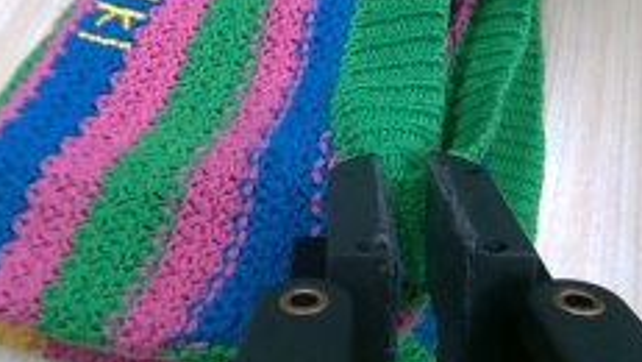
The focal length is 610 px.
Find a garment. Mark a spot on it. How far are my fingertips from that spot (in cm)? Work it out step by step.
Where the fingertips would meet: at (401, 207), depth ≈ 11.4 cm
Garment: at (295, 34), depth ≈ 14.4 cm
Ahead = object depth - fingertip depth = 14.4 - 11.4 = 3.0 cm
Right of the fingertips ≈ -2.3 cm
Down from the fingertips ≈ -3.9 cm
Distance = sqrt(ahead^2 + right^2 + down^2) = sqrt(3.0^2 + (-2.3)^2 + (-3.9)^2) = 5.4 cm
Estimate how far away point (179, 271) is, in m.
0.099
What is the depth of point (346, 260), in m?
0.077
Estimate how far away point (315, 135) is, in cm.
11.9
